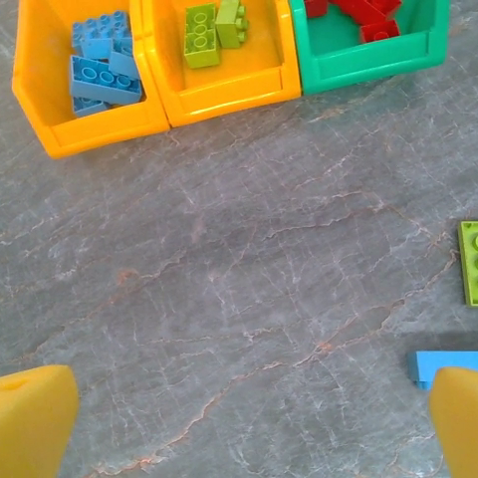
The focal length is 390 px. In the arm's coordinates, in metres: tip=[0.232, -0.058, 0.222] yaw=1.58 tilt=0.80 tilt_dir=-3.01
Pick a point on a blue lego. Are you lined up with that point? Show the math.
Blue lego: pixel (425, 362)
Where the gripper would land if lowered straight down: (294, 380)
Gap right in the picture ≈ 0.087 m
Gap up in the picture ≈ 0.010 m
Picture right, in the arm's axes = (cos(yaw), sin(yaw)) = (cos(1.58), sin(1.58)) = (-0.009, 1.000)
Picture up, in the arm's axes = (-sin(yaw), cos(yaw)) = (-1.000, -0.009)
Move = gap right × picture right + gap up × picture up = 0.087 × (-0.009, 1.000) + 0.010 × (-1.000, -0.009) = (-0.011, 0.087) m
Target = tip + move = (0.232, -0.058) + (-0.011, 0.087) = (0.221, 0.029) m
Distance to move = √((-0.011)² + 0.087²) = 0.088 m
Lined up (within 0.02 m)? 0.088 ≥ 0.02, so no
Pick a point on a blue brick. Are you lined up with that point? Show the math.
Blue brick: pixel (94, 82)
Where the gripper would land if lowered straight down: (294, 380)
Gap right in the picture ≈ -0.173 m
Gap up in the picture ≈ 0.267 m
Picture right, in the arm's axes = (cos(yaw), sin(yaw)) = (cos(1.58), sin(1.58)) = (-0.009, 1.000)
Picture up, in the arm's axes = (-sin(yaw), cos(yaw)) = (-1.000, -0.009)
Move = gap right × picture right + gap up × picture up = -0.173 × (-0.009, 1.000) + 0.267 × (-1.000, -0.009) = (-0.265, -0.175) m
Target = tip + move = (0.232, -0.058) + (-0.265, -0.175) = (-0.033, -0.233) m
Distance to move = √((-0.265)² + (-0.175)²) = 0.318 m
Lined up (within 0.02 m)? 0.318 ≥ 0.02, so no
